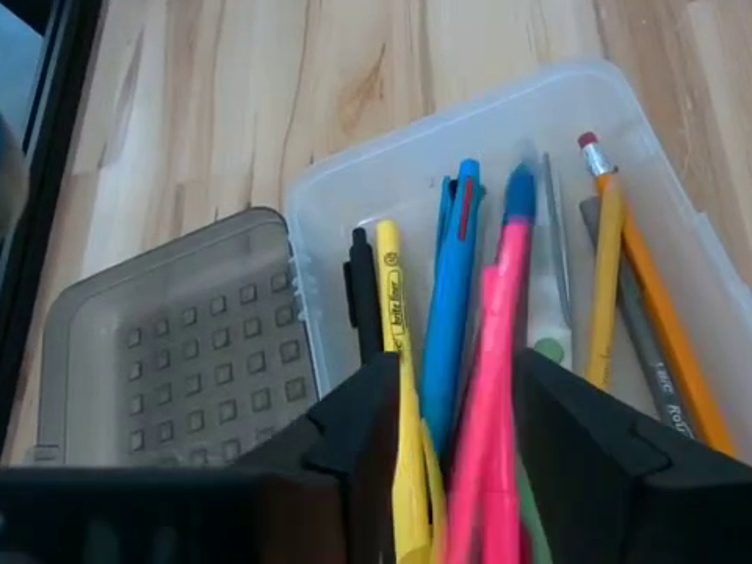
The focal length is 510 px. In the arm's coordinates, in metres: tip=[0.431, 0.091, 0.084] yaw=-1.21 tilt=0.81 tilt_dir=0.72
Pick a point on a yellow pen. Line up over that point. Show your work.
Yellow pen: pixel (395, 336)
Spot straight below the gripper: (522, 424)
Offset right in the picture ≈ -0.039 m
Offset up in the picture ≈ 0.031 m
Picture right, in the arm's axes = (cos(yaw), sin(yaw)) = (cos(-1.21), sin(-1.21)) = (0.353, -0.936)
Picture up, in the arm's axes = (-sin(yaw), cos(yaw)) = (0.936, 0.353)
Move = offset right × picture right + offset up × picture up = -0.039 × (0.353, -0.936) + 0.031 × (0.936, 0.353) = (0.015, 0.047) m
Goal = tip + move = (0.431, 0.091) + (0.015, 0.047) = (0.446, 0.138) m
Length of the move = √(0.015² + 0.047²) = 0.049 m
Lined up before the move (within 0.02 m)? 0.049 ≥ 0.02, so no
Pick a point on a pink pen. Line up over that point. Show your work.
Pink pen: pixel (491, 394)
Spot straight below the gripper: (522, 424)
Offset right in the picture ≈ -0.006 m
Offset up in the picture ≈ 0.008 m
Picture right, in the arm's axes = (cos(yaw), sin(yaw)) = (cos(-1.21), sin(-1.21)) = (0.353, -0.936)
Picture up, in the arm's axes = (-sin(yaw), cos(yaw)) = (0.936, 0.353)
Move = offset right × picture right + offset up × picture up = -0.006 × (0.353, -0.936) + 0.008 × (0.936, 0.353) = (0.005, 0.008) m
Goal = tip + move = (0.431, 0.091) + (0.005, 0.008) = (0.436, 0.099) m
Length of the move = √(0.005² + 0.008²) = 0.009 m
Lined up before the move (within 0.02 m)? 0.009 < 0.02, so yes
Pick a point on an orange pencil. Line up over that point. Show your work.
Orange pencil: pixel (665, 310)
Spot straight below the gripper: (522, 424)
Offset right in the picture ≈ 0.050 m
Offset up in the picture ≈ 0.031 m
Picture right, in the arm's axes = (cos(yaw), sin(yaw)) = (cos(-1.21), sin(-1.21)) = (0.353, -0.936)
Picture up, in the arm's axes = (-sin(yaw), cos(yaw)) = (0.936, 0.353)
Move = offset right × picture right + offset up × picture up = 0.050 × (0.353, -0.936) + 0.031 × (0.936, 0.353) = (0.047, -0.036) m
Goal = tip + move = (0.431, 0.091) + (0.047, -0.036) = (0.478, 0.055) m
Length of the move = √(0.047² + (-0.036)²) = 0.059 m
Lined up before the move (within 0.02 m)? 0.059 ≥ 0.02, so no
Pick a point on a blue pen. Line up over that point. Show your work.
Blue pen: pixel (451, 298)
Spot straight below the gripper: (522, 424)
Offset right in the picture ≈ -0.018 m
Offset up in the picture ≈ 0.042 m
Picture right, in the arm's axes = (cos(yaw), sin(yaw)) = (cos(-1.21), sin(-1.21)) = (0.353, -0.936)
Picture up, in the arm's axes = (-sin(yaw), cos(yaw)) = (0.936, 0.353)
Move = offset right × picture right + offset up × picture up = -0.018 × (0.353, -0.936) + 0.042 × (0.936, 0.353) = (0.033, 0.032) m
Goal = tip + move = (0.431, 0.091) + (0.033, 0.032) = (0.464, 0.123) m
Length of the move = √(0.033² + 0.032²) = 0.046 m
Lined up before the move (within 0.02 m)? 0.046 ≥ 0.02, so no
